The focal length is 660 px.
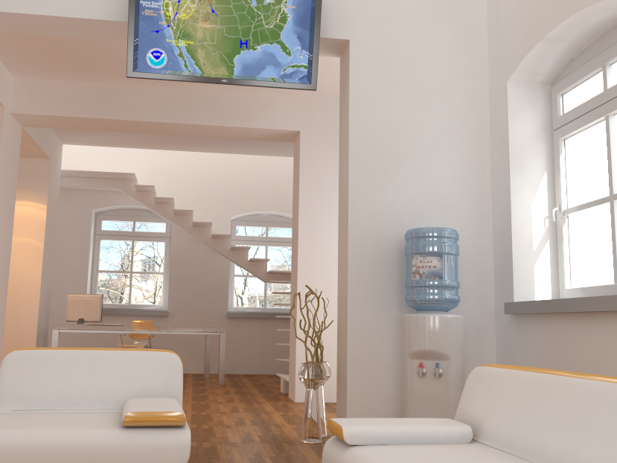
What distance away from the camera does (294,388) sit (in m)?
7.13

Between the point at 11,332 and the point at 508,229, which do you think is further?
the point at 11,332

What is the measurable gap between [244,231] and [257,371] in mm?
3360

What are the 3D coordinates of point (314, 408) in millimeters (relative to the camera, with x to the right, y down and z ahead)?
(41, 1242, 4661)

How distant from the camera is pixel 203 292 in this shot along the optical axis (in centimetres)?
1093

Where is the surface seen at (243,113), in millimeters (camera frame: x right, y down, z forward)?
(-737, -1327, 7385)

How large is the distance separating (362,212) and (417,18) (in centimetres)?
162

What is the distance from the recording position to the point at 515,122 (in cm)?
488

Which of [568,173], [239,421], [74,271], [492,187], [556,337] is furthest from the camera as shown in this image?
[74,271]

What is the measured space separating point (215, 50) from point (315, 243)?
3031mm

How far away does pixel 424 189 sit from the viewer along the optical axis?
5.01 meters

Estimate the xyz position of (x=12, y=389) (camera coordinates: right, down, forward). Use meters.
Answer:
(-1.46, 0.78, 3.21)

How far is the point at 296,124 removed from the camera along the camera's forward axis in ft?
24.5

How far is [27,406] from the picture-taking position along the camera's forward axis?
3.20 meters

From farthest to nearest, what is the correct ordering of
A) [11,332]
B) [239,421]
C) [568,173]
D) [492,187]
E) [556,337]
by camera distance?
[11,332] > [239,421] > [492,187] > [568,173] > [556,337]

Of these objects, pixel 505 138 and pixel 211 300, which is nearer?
pixel 505 138

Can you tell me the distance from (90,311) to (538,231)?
20.2 feet

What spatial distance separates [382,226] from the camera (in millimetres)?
4915

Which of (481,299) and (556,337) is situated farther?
(481,299)

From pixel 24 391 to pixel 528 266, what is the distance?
337cm

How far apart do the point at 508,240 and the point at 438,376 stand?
1145 millimetres

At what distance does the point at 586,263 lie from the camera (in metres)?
4.82

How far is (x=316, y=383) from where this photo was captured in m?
4.67
